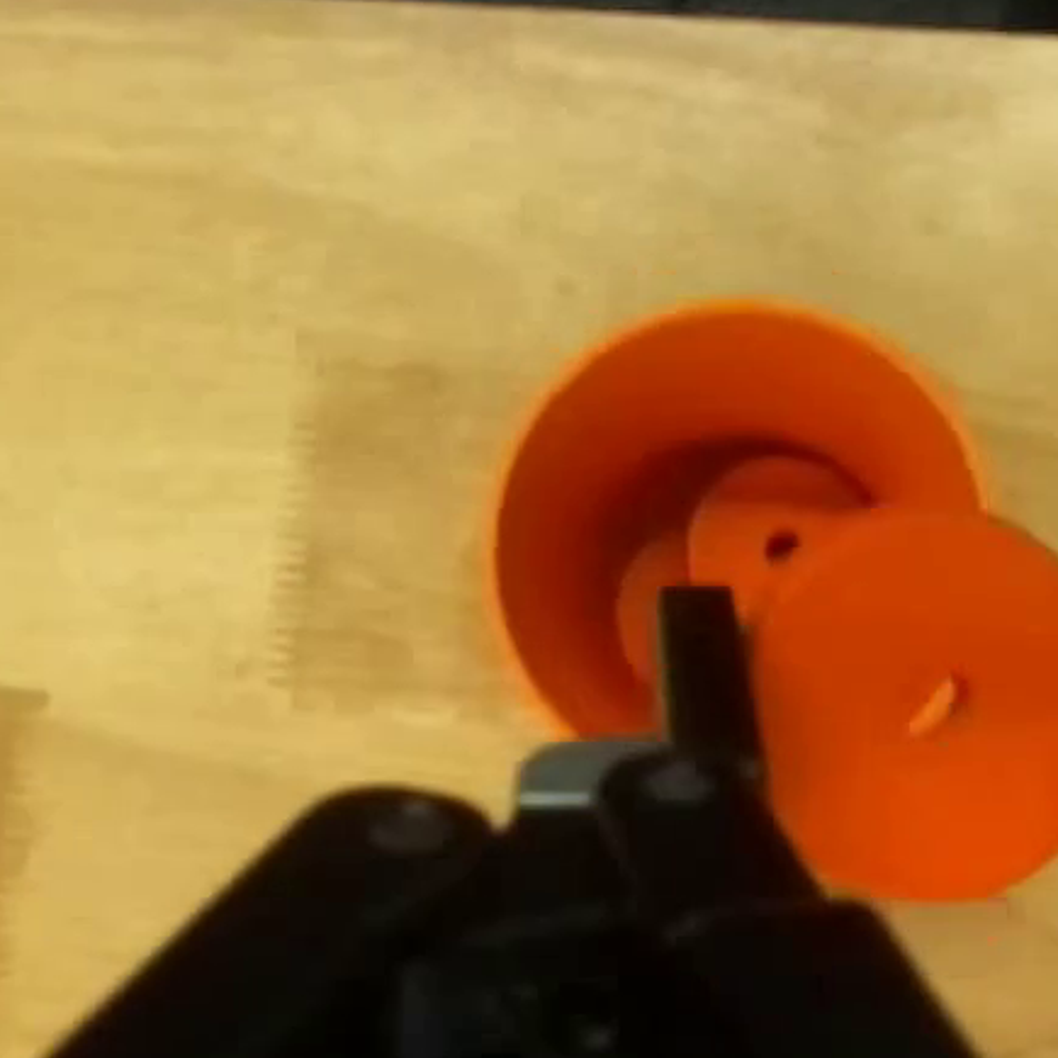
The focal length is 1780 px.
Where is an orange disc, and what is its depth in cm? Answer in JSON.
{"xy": [927, 643], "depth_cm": 16.5}
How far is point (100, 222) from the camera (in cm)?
36.8
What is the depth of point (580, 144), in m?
0.365
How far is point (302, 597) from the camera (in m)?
0.355
